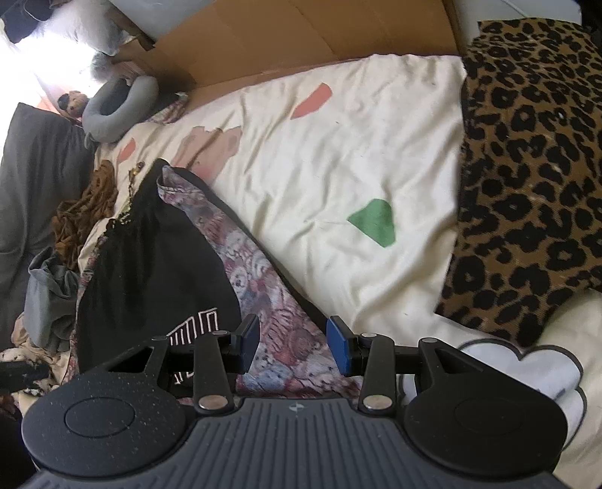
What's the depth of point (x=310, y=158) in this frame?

13.2 in

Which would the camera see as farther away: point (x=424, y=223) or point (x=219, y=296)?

point (x=219, y=296)

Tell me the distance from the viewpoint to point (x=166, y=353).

3.0 in

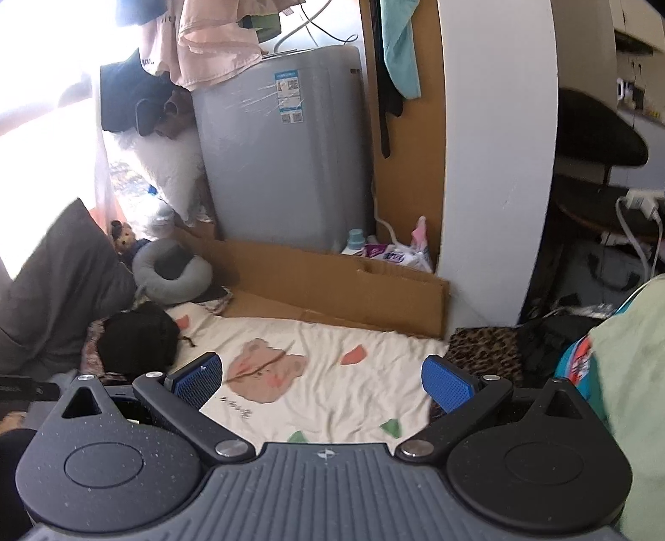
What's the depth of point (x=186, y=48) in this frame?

23.4 in

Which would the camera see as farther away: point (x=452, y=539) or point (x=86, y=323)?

point (x=86, y=323)

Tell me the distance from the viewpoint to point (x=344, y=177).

35.2 in

